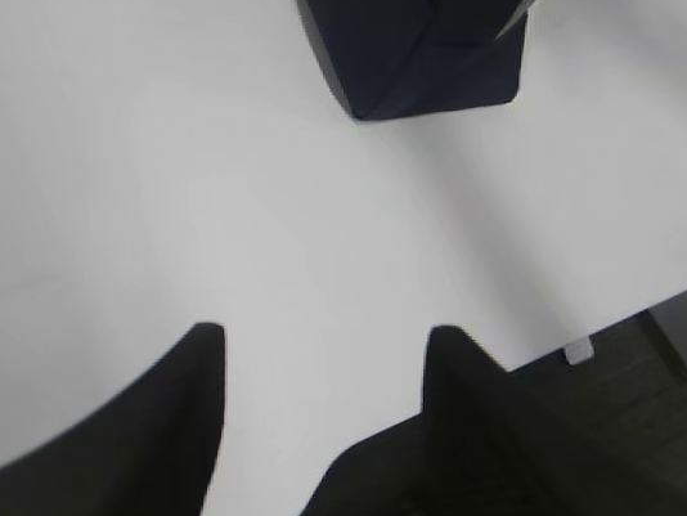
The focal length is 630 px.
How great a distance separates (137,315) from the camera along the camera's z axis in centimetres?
38.1

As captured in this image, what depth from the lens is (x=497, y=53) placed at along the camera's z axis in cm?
44.8

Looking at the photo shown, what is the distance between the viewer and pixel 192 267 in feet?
1.31

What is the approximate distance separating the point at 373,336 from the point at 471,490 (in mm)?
310

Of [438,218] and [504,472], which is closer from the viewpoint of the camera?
[504,472]

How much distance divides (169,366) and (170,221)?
1.066ft

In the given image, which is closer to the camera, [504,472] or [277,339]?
[504,472]

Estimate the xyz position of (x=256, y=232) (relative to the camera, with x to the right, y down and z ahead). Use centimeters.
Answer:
(-5.7, -1.7, 41.6)

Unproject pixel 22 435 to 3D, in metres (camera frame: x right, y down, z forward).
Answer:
(-0.174, 0.096, 0.346)

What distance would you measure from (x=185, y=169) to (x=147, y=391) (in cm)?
35.2

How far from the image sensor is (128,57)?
0.45 meters

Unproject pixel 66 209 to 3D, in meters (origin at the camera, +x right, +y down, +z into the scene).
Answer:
(-0.176, -0.031, 0.397)

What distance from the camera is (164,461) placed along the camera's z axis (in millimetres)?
77

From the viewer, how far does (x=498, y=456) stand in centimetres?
8.3

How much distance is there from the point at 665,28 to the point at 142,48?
1.456 feet

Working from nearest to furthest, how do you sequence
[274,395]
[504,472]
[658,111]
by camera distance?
[504,472], [274,395], [658,111]

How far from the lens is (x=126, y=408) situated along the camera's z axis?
8.4 centimetres

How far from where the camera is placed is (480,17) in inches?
14.51

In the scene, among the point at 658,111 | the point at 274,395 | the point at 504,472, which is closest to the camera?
the point at 504,472

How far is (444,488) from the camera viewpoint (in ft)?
0.35

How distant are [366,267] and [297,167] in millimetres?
85

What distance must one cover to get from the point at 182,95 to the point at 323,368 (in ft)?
0.71
